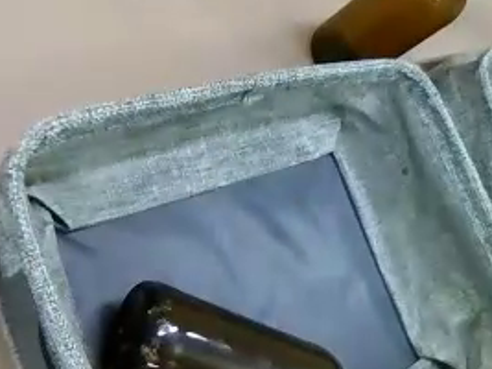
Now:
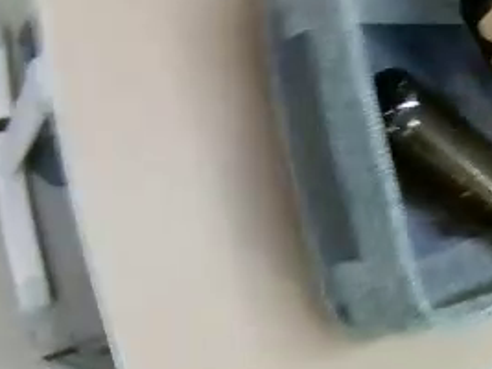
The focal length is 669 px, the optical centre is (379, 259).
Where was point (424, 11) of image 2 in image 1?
[193, 179]
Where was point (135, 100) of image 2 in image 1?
out of view
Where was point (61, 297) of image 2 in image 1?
out of view
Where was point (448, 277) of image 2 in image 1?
out of view
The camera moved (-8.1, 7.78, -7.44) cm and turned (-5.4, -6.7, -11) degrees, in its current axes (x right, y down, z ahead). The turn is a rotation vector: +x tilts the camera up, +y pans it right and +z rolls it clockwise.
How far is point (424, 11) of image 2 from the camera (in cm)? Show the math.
Same point in image 1: (193, 179)
Lens distortion: too large to triangulate
Estimated depth ≈ 44.8 cm
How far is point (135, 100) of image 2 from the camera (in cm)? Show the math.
Same point in image 1: out of view, so can't triangulate
Estimated depth ≈ 33.3 cm
